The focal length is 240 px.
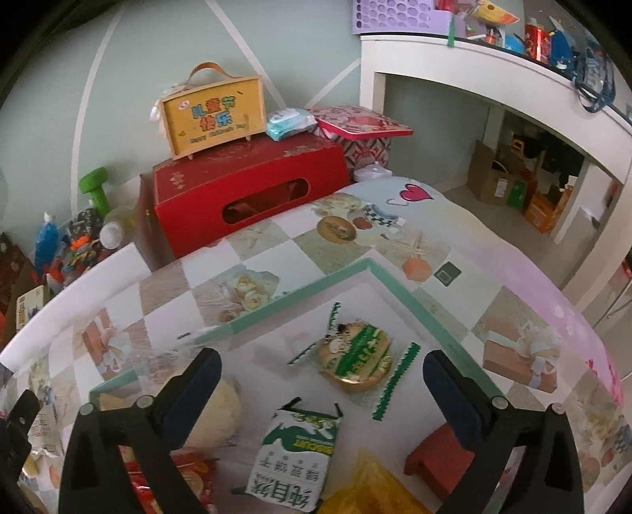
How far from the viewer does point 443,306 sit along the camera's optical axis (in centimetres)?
20.3

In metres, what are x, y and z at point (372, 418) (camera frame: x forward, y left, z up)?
(0.141, -0.035, -0.093)

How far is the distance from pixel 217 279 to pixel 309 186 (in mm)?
240

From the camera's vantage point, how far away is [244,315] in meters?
0.18

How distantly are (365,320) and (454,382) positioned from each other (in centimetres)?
12.6

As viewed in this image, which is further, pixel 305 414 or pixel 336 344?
pixel 336 344

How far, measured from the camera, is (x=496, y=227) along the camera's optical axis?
1079mm

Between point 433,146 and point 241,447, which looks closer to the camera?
point 241,447

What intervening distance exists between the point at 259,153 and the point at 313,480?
0.44m

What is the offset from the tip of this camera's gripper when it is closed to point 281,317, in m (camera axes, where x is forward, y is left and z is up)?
(0.067, 0.032, 0.005)

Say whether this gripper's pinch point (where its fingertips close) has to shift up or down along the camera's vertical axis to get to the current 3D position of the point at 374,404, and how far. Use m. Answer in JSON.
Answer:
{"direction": "down", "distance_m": 0.048}

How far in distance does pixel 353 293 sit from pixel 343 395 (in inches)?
3.65

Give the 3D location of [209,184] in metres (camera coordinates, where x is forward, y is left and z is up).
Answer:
(0.306, 0.159, 0.136)

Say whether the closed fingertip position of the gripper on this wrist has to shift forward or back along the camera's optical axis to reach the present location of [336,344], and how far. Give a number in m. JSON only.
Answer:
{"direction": "forward", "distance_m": 0.039}

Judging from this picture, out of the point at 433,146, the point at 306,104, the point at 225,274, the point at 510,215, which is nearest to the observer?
the point at 225,274

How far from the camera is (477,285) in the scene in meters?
0.20

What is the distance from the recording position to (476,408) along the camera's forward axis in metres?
0.06

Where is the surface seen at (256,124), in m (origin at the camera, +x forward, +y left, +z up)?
(0.412, 0.129, 0.314)

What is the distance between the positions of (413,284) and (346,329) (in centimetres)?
9.1

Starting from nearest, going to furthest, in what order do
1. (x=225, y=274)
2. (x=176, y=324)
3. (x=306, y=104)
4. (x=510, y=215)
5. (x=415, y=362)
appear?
(x=415, y=362) < (x=176, y=324) < (x=225, y=274) < (x=306, y=104) < (x=510, y=215)

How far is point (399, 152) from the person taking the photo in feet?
2.77

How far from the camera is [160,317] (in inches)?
8.02

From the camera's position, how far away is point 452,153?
1.06 m

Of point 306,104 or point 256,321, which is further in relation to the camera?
point 306,104

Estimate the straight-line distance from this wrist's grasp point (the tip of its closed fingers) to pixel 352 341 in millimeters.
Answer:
46

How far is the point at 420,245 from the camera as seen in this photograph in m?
0.25

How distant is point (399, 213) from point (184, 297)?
26.9 centimetres
